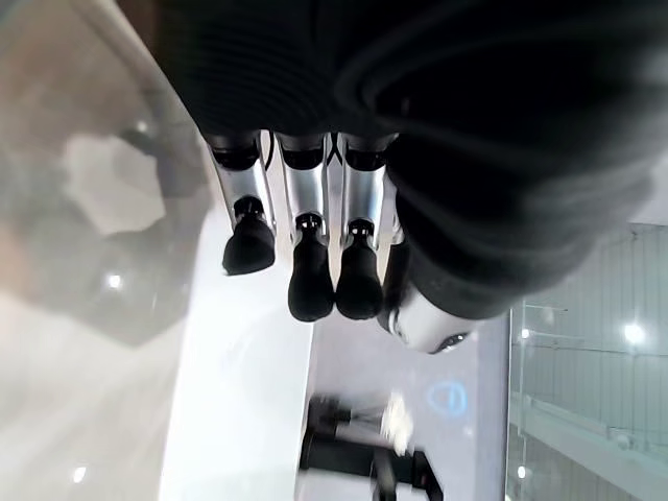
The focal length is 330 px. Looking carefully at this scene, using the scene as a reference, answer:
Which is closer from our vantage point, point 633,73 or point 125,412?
point 633,73

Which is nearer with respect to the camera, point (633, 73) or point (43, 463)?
point (633, 73)

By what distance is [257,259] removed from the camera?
0.414ft

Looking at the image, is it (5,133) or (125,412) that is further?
(125,412)

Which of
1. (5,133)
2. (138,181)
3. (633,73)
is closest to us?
(633,73)

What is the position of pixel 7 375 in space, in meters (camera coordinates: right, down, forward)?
(-0.115, 0.036, 0.112)

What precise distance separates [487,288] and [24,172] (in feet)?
0.501

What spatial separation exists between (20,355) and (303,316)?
0.101 m

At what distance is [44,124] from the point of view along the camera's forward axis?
11.6 centimetres

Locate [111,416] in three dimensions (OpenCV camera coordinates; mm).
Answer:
(-106, 68, 151)

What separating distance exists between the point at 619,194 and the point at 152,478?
0.619ft

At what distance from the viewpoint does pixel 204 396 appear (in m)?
0.195

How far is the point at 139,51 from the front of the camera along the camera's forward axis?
0.474ft

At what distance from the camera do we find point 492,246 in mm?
64

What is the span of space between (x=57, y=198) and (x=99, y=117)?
38 millimetres

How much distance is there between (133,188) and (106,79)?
4.4 cm

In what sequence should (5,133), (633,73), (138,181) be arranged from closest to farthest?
(633,73) → (5,133) → (138,181)

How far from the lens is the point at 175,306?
186 millimetres

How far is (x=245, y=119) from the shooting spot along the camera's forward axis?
0.079m

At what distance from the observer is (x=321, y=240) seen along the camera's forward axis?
0.157 meters

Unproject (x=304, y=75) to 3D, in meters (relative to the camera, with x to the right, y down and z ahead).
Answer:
(-0.007, -0.036, 0.060)

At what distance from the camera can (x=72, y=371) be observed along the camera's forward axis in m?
0.134

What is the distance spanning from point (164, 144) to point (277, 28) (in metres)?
0.134
